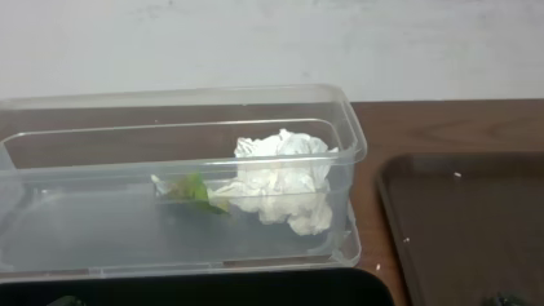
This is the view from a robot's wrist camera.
[request] How far back from the lens is the point at (x=203, y=176) (metres)?
[reply] 0.286
[request] How far back from the lens is the point at (x=425, y=43) (metres)?
[reply] 0.569
[request] How far back from the lens is the point at (x=14, y=224) (metres)?
[reply] 0.306
[request] How far back from the lens is the point at (x=150, y=258) (metres)?
[reply] 0.327
[request] How far back from the lens is the point at (x=418, y=287) (metres)?
[reply] 0.301
[request] How far back from the lens is the point at (x=71, y=116) (metres)?
[reply] 0.400
[request] Length of the straight line joining the point at (x=523, y=214) and the point at (x=71, y=116) (metres)?
[reply] 0.428
[request] Q: distance between the point at (x=150, y=258) and the point at (x=14, y=224) (metres)?
[reply] 0.099
